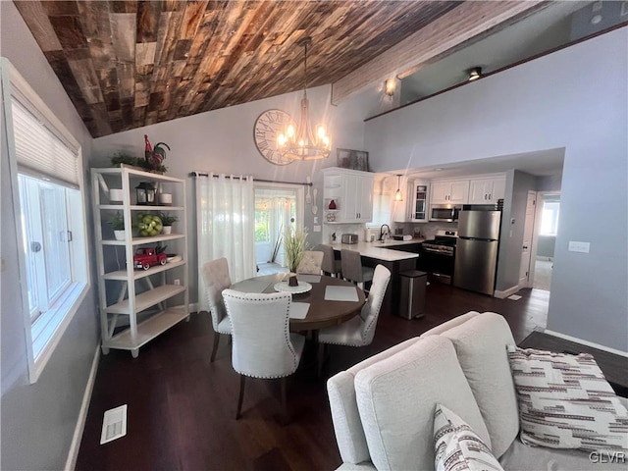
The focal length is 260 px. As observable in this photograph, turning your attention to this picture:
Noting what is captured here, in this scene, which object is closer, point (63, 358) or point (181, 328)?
point (63, 358)

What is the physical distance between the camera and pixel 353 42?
2764 mm

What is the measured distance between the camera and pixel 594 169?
2.67m

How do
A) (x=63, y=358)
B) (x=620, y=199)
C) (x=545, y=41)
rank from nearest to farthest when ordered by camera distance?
(x=63, y=358)
(x=620, y=199)
(x=545, y=41)

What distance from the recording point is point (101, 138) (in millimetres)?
2924

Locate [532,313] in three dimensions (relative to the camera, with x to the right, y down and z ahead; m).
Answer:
(3.22, 1.15, 3.88)

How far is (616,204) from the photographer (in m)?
2.53

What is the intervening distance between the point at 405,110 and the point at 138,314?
496 cm

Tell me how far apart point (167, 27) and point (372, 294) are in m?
2.31

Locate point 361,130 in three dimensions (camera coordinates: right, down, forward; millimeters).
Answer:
(953, -2093, 5266)

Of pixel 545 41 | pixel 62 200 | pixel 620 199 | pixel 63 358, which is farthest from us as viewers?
pixel 545 41

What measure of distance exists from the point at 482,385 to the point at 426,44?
10.6 feet

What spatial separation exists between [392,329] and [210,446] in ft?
7.65

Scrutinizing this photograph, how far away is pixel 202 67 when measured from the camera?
2.10m

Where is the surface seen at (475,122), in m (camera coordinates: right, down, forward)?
(2.19, -1.54, 3.57)

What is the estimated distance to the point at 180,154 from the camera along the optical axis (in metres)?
3.40

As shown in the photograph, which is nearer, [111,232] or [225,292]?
[225,292]

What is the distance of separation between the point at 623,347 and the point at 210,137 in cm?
516

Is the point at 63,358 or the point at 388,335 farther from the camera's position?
the point at 388,335

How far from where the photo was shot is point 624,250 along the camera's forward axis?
2.50m

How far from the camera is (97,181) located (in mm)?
2500

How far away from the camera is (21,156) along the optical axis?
115 centimetres

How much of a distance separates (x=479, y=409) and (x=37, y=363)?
188cm
